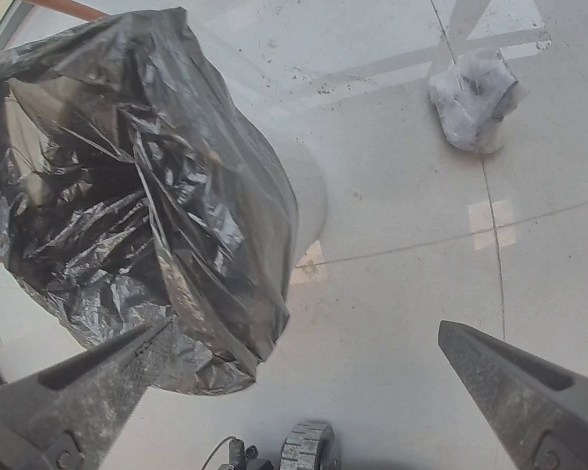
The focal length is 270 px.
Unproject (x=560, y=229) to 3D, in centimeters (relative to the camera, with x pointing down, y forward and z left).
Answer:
(0.7, 26.6, -35.0)

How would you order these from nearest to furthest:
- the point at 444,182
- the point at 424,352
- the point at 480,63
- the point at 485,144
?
1. the point at 480,63
2. the point at 485,144
3. the point at 444,182
4. the point at 424,352

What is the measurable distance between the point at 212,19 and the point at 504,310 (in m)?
0.62

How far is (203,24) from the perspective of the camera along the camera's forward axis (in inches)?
13.86

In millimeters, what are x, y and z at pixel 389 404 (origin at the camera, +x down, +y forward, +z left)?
(277, 397, -148)

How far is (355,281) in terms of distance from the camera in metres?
0.37

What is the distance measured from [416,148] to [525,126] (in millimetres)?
149

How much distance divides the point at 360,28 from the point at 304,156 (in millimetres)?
191

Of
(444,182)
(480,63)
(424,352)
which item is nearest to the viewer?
(480,63)

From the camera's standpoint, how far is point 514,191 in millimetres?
278

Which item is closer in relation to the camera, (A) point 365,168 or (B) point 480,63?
(B) point 480,63

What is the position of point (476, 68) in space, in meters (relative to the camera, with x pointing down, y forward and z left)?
(-0.162, 0.206, -0.183)

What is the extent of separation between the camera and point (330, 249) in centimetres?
37.0

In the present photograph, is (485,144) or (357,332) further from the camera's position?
(357,332)

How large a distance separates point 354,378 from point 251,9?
1.928 ft

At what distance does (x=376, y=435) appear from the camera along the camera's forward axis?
1.371ft

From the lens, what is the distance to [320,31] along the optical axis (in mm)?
305

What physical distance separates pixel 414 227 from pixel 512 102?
0.19 m

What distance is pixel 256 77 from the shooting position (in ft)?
1.14

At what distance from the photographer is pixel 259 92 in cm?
35.1

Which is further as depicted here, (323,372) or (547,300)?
(323,372)

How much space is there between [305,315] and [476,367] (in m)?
0.34

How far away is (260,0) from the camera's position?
0.32m
